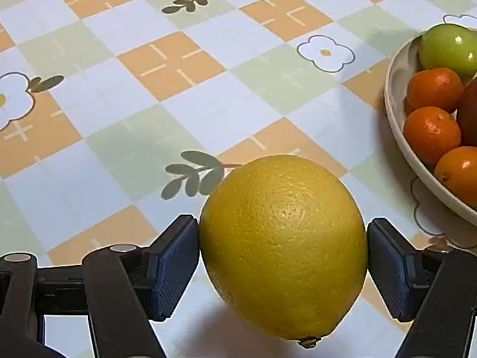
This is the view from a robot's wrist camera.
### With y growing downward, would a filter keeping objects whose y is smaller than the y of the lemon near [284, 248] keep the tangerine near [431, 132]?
Yes

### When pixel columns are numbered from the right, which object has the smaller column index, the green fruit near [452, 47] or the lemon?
The green fruit

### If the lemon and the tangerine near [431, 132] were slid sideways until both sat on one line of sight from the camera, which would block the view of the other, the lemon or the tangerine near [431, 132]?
The lemon

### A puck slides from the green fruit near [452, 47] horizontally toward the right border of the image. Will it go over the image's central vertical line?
No

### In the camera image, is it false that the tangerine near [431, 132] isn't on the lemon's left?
No

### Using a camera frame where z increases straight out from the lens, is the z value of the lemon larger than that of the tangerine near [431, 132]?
No

